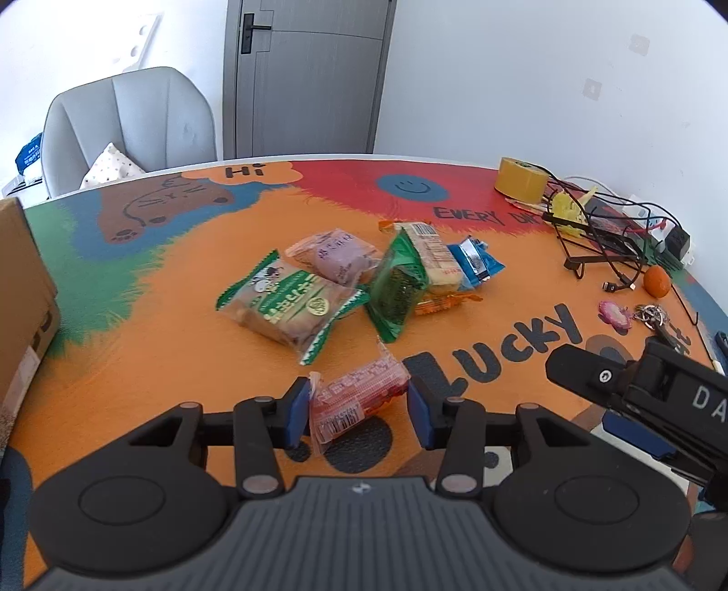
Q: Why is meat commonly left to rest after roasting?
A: Resting allows the juices to redistribute, so that fewer are lost when the meat is carved.
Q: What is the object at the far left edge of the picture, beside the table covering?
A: It is part of a brown cardboard box.
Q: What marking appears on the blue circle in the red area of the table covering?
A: The blue circle bears a simple smiling face.
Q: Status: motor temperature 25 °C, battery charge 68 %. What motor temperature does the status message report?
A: 25 °C
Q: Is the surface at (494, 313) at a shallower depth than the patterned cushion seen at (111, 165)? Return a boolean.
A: true
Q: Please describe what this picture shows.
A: A black gripper is positioned around a small pink packet on a colourful printed table covering, with several other snack packets behind it, a tangle of cables to the right, and a grey chair and door in the background.
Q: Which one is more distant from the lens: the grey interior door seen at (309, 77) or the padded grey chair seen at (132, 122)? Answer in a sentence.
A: It would be the grey interior door.
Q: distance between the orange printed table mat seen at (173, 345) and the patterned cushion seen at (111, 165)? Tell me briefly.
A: Estimated: 69.0 centimetres.
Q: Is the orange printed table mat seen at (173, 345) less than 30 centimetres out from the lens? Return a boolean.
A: true
